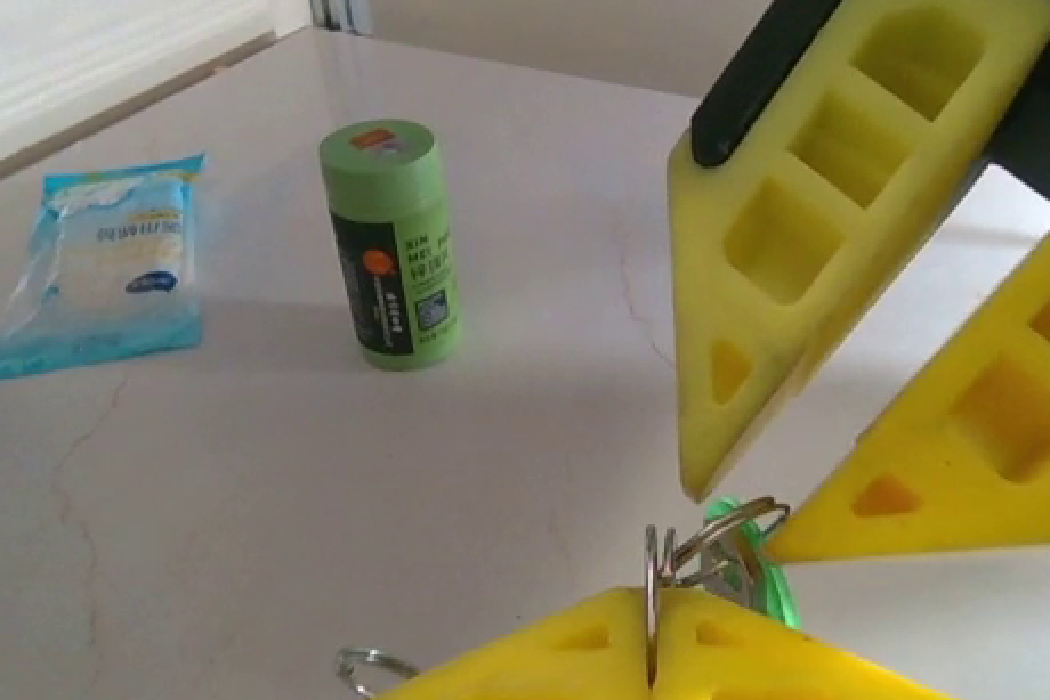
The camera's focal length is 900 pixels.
Question: Would the NumPy slice img[:, :img.shape[1] // 2] include the blue packet at pixel (103, 292)?
Answer: Yes

Question: To centre the blue packet at pixel (103, 292) in the next shot, should the wrist yaw right or left?
Answer: Left

